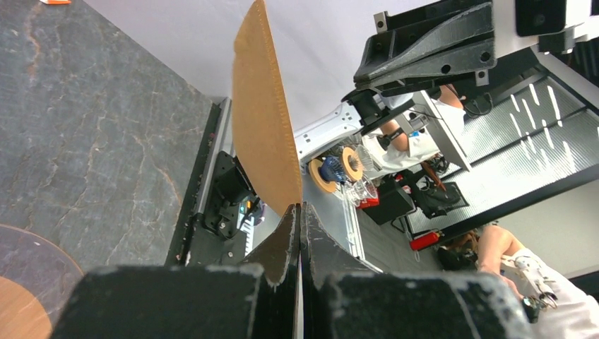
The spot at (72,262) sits 36cm from the camera.
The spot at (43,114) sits 42cm from the camera.
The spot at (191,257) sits 48cm from the camera.
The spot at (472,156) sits 423cm from the camera.
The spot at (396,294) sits 3cm from the camera.
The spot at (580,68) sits 379cm from the camera.
